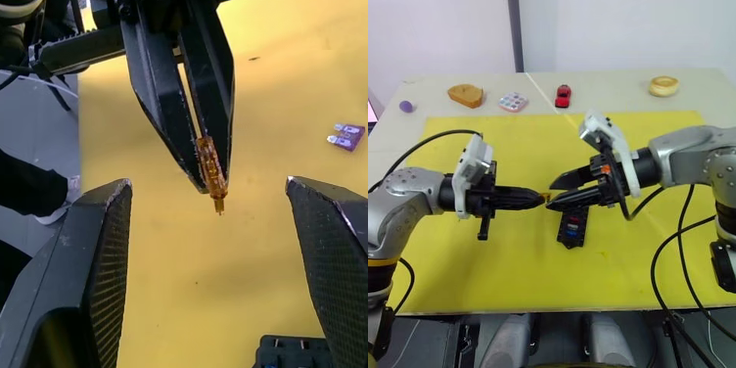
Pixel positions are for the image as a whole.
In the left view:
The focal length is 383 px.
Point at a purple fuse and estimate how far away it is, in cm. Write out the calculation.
Position in the image: (348, 136)
Edges: (335, 130), (359, 140)
Apparent size = √((359 − 335)² + (140 − 130)²) = 26 px
Physical size ≈ 1.8 cm
Depth = focal length × physical size ÷ apparent size = 383 × 1.8 ÷ 26 = 26.5 cm
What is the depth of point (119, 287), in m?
0.08
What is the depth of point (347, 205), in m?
0.07
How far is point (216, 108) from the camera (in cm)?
11.4
